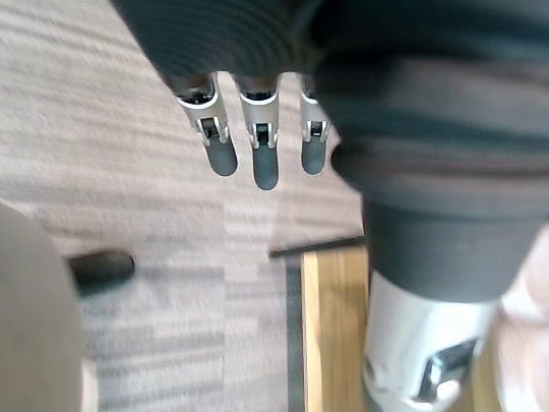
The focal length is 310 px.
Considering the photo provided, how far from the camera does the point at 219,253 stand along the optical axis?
1.915ft

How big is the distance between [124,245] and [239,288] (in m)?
0.220

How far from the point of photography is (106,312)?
473mm

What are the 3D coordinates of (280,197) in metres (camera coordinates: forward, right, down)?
(0.676, 0.014, -0.018)

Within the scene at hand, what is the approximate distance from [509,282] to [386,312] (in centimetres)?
2.4

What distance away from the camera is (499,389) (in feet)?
0.767

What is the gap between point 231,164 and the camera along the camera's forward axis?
0.177m

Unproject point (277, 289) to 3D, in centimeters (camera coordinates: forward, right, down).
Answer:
(63.0, 0.6, 17.5)

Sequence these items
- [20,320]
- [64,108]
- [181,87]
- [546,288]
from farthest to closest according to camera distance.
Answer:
[64,108], [546,288], [20,320], [181,87]

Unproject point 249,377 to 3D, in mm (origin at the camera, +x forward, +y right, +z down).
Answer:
(563, -47, 329)

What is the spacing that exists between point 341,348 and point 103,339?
399 millimetres

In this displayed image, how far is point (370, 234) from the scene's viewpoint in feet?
0.216

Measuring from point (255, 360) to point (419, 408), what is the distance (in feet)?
1.869

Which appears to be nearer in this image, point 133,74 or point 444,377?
point 444,377

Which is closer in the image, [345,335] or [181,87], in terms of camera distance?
[181,87]

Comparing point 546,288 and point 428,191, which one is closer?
point 428,191

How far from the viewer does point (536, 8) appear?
0.127 ft

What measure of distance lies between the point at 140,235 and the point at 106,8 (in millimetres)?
404

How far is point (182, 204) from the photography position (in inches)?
22.32

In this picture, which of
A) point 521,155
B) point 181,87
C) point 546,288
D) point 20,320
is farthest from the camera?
point 546,288

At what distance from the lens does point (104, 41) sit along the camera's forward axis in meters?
0.553

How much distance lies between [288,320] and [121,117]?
19.58 inches

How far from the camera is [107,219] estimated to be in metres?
0.502
